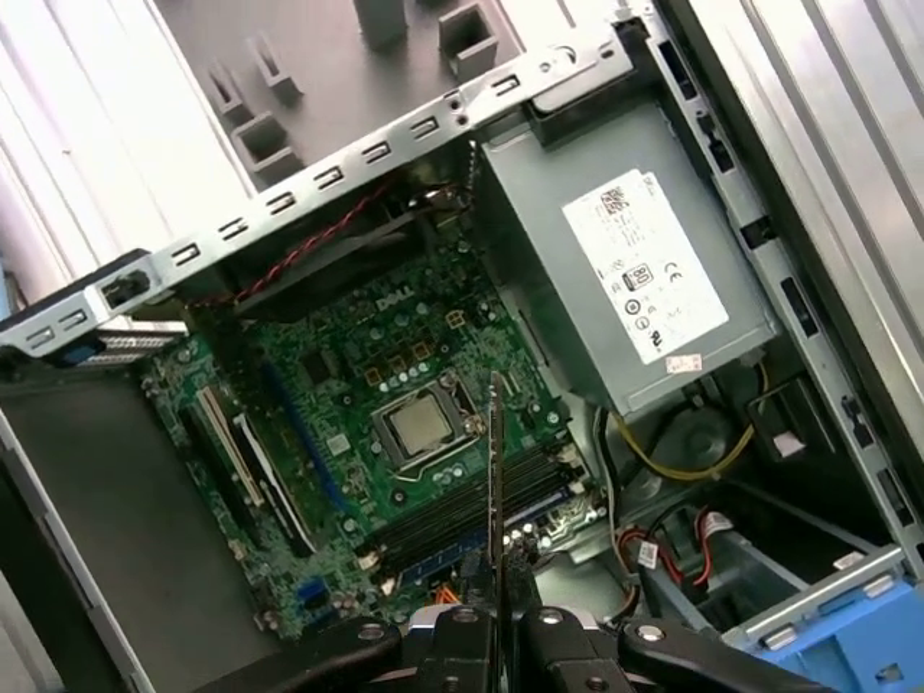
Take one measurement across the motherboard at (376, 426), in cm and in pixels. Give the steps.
True span ≈ 24.2 cm
Opposite edges: (211, 507), (531, 352)
Span in pixels = √((531 - 211)² + (507 - 352)²) = 356 px
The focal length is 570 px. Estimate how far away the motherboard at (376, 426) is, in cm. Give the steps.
Depth = focal length · true span / span in pixels = 570 · 24.2 / 356 = 38.7 cm
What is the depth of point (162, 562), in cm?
31.9
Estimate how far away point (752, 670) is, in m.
0.092
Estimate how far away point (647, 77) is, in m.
0.239
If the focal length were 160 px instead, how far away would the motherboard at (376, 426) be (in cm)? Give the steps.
Depth = focal length · true span / span in pixels = 160 · 24.2 / 356 = 10.9 cm
